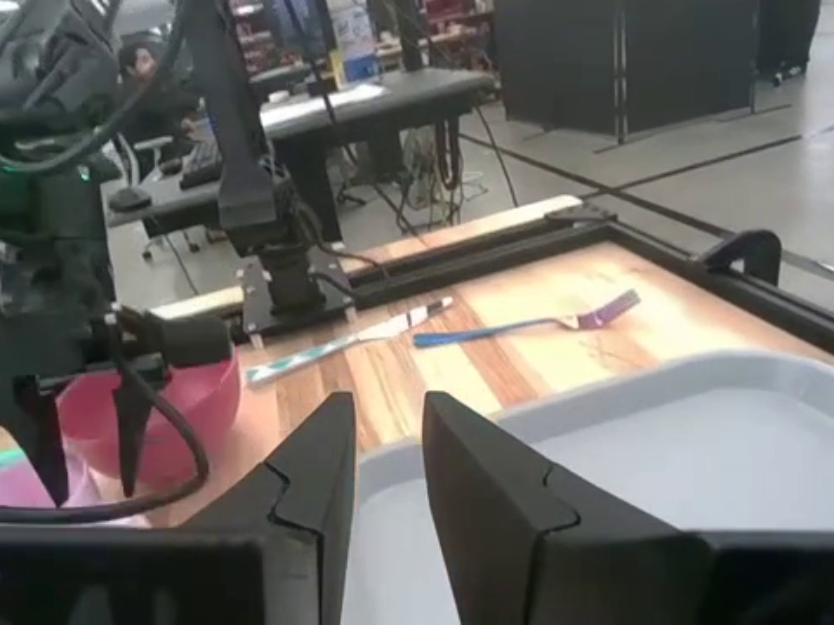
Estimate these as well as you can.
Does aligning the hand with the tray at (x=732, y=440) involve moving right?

Yep.

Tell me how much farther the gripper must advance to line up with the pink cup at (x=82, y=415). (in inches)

12.1 in forward.

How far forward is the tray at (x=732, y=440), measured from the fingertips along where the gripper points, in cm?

About 20.5 cm along the axis.

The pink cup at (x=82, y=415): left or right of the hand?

Confirmed: left.

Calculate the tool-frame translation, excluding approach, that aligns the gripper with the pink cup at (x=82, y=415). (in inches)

Go 8.6 in left and 7.2 in down.

